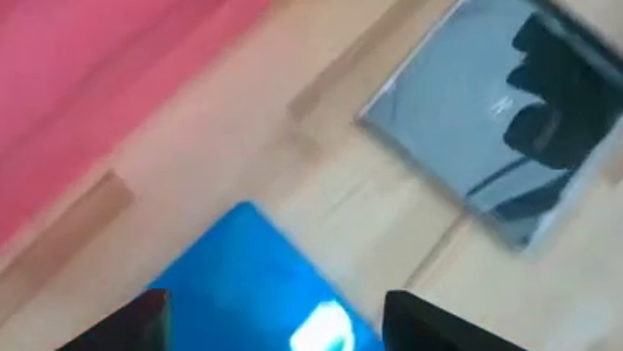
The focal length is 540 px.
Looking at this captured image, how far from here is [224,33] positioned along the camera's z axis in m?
0.308

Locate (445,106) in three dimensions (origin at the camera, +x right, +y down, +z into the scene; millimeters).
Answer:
(79, -41, 340)

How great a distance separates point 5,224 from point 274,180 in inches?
5.80

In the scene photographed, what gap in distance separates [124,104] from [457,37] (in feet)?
0.682

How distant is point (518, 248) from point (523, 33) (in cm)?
13.6

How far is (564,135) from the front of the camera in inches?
13.83

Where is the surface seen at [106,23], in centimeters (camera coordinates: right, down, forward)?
(-12.0, -8.9, 30.5)

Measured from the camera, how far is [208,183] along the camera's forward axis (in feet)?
0.976

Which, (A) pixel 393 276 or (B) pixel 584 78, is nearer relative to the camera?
(A) pixel 393 276

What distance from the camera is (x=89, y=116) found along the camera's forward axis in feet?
0.949

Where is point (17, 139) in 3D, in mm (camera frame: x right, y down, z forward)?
(-163, -21, 278)

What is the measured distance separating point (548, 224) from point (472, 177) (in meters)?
0.053

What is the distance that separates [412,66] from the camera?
1.125 feet

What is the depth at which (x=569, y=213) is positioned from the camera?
34.2cm

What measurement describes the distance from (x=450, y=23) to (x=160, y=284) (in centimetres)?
23.8

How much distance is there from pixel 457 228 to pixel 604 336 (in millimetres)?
105

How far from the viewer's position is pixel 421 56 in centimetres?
34.6

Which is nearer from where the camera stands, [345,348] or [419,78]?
[345,348]

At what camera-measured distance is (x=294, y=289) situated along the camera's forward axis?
288 mm

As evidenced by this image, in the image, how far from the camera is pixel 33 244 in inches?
10.54
